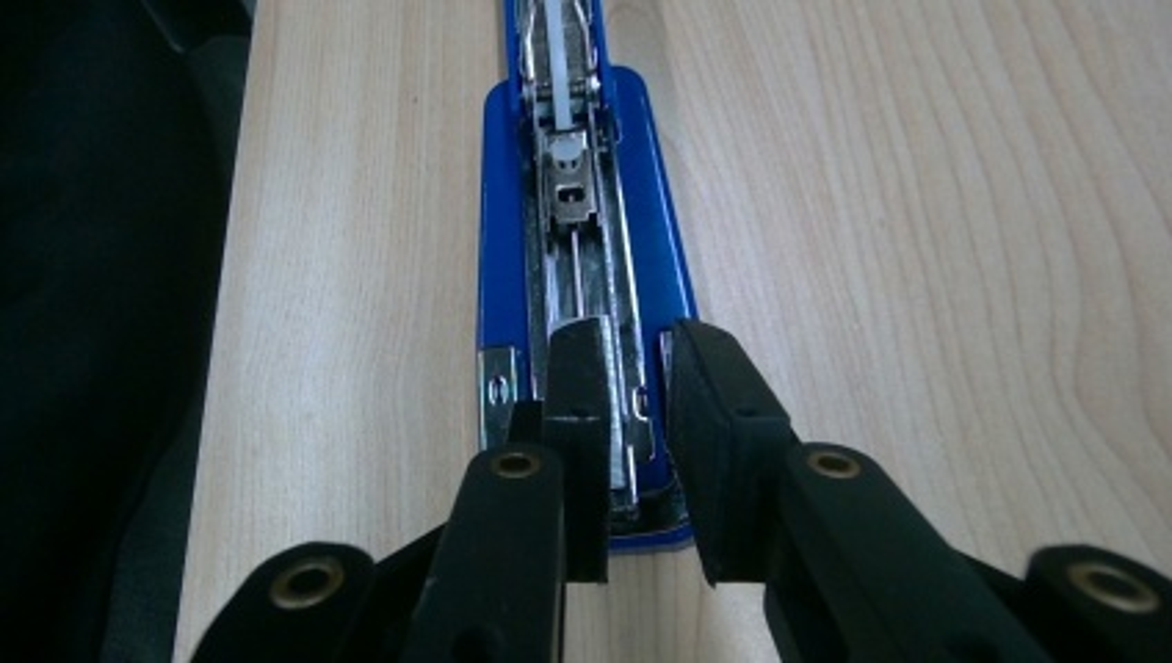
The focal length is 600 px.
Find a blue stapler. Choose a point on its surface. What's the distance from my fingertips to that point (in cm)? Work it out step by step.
Where the fingertips would meet: pixel (632, 366), depth ≈ 11.2 cm
Blue stapler: pixel (584, 269), depth ≈ 14.0 cm
Forward = object depth − fingertip depth = 14.0 − 11.2 = 2.8 cm
Right of the fingertips ≈ -0.9 cm
Down from the fingertips ≈ -2.1 cm
Distance = √(forward² + right² + down²) = √(2.8² + (-0.9)² + (-2.1)²) = 3.6 cm
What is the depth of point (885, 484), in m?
0.066
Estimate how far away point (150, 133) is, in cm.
23.3
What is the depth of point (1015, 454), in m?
0.143
